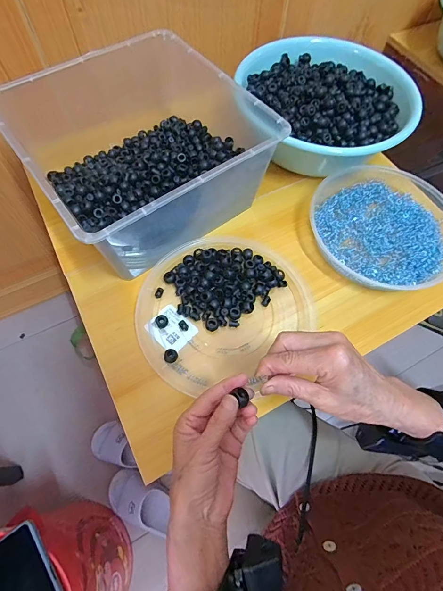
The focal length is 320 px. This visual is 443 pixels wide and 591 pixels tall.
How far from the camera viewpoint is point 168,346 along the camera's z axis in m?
0.425

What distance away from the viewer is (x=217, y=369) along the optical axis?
1.355 feet

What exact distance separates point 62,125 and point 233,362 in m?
0.526

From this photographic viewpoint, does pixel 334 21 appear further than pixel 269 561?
Yes

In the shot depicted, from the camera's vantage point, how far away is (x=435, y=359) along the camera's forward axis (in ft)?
3.090

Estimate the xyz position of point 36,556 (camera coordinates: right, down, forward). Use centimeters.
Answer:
(-25.8, 36.3, 44.8)

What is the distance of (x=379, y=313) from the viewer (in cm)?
48.1

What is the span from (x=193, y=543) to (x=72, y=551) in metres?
0.371

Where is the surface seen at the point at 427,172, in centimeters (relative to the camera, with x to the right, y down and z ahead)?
(78.0, -46.3, 121.8)

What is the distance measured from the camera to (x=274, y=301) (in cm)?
46.0

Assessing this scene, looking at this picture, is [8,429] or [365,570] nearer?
[365,570]

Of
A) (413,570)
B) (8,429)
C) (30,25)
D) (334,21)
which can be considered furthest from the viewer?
(8,429)

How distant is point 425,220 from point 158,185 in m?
0.426

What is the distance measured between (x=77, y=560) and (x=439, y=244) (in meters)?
0.733

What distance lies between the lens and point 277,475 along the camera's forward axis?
0.414m

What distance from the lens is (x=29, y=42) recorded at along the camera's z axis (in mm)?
471

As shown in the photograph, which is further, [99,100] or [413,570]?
[99,100]

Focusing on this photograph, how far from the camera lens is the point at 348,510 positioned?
13.70 inches

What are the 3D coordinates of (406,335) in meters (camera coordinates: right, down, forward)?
(0.552, 0.120, 0.961)

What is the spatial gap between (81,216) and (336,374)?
38.4cm

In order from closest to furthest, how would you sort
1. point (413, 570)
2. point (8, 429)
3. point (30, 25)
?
1. point (413, 570)
2. point (30, 25)
3. point (8, 429)

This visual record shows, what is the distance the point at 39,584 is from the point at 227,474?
0.382m

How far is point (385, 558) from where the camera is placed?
25.6 centimetres
